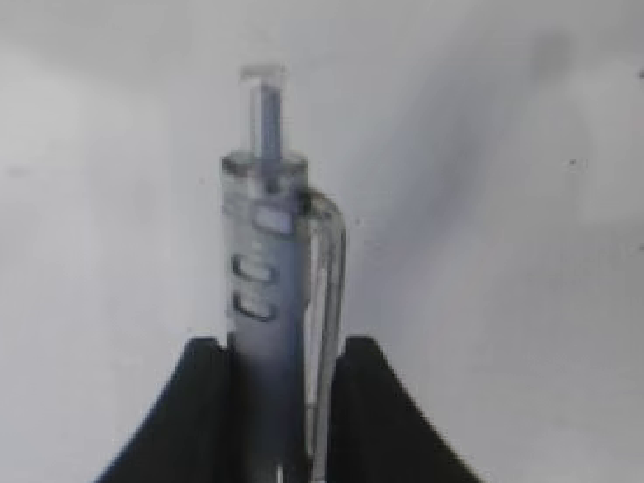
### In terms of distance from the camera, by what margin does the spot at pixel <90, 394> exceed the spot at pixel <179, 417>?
0.089 m.

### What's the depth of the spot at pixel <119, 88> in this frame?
0.169 m.

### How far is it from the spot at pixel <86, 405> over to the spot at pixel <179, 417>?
0.098 m.

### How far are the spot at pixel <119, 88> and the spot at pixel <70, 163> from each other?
0.019 m.

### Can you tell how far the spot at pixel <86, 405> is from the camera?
0.185 m.

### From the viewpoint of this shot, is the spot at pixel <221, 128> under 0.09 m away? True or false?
False.

